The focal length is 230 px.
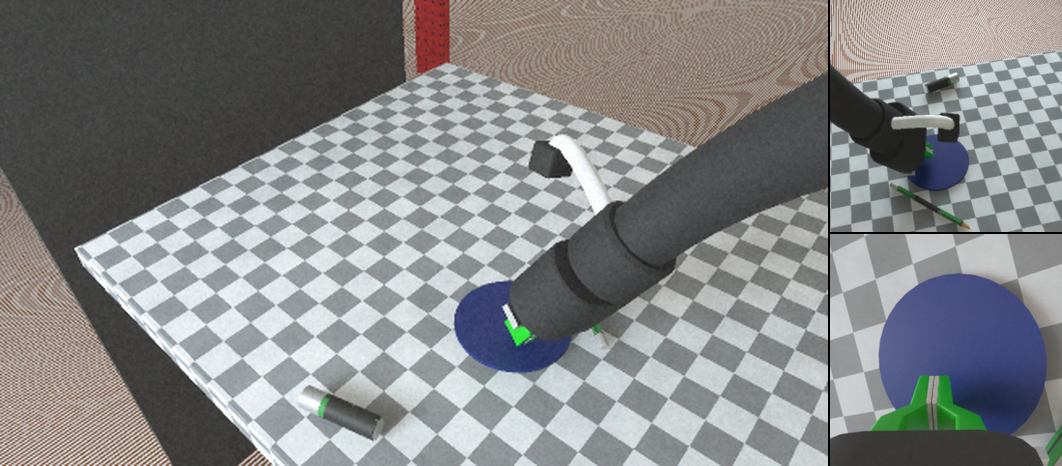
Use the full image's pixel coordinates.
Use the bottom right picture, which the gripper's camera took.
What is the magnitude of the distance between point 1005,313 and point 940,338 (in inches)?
1.54

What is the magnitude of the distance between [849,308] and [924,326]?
0.060m

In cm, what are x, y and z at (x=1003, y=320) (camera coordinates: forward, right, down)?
(12.0, 3.1, -1.6)

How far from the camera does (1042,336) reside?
0.386 feet

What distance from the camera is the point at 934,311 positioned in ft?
0.437

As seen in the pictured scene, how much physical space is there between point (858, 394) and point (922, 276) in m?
0.094

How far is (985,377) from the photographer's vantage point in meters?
0.127

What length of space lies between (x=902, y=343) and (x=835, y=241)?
86mm

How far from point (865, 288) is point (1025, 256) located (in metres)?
0.101

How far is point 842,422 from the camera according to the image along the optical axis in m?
0.172

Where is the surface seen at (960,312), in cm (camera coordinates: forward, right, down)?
(12.8, 0.8, -2.1)

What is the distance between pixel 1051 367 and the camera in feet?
0.387

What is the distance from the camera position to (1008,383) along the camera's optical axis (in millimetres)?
122

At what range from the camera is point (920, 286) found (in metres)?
0.135

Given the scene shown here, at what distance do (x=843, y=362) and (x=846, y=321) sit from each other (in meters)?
0.030

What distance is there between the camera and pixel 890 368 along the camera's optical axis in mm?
148

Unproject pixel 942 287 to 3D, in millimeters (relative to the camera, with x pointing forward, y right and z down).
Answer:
(130, -2, -36)

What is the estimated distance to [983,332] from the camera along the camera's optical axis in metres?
0.124
